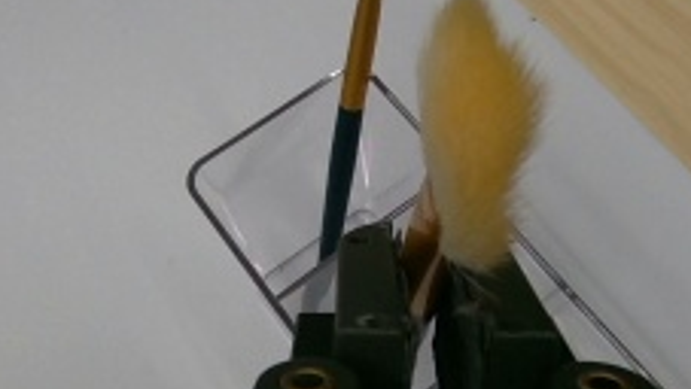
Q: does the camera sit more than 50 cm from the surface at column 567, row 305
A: no
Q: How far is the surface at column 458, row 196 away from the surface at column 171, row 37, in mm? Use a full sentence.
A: In the real scene, the surface at column 458, row 196 and the surface at column 171, row 37 are separated by 277 mm, point to point.
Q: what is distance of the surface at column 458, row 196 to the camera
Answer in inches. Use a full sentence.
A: From the viewpoint of this photo, the surface at column 458, row 196 is 3.3 in away.
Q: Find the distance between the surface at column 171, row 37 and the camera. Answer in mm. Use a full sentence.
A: The camera sees the surface at column 171, row 37 at a depth of 331 mm.
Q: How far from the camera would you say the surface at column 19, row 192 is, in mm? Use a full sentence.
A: Measured from the camera, the surface at column 19, row 192 is 300 mm away.
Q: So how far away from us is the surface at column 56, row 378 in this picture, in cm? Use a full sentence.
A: The z-distance from the camera to the surface at column 56, row 378 is 26.3 cm.
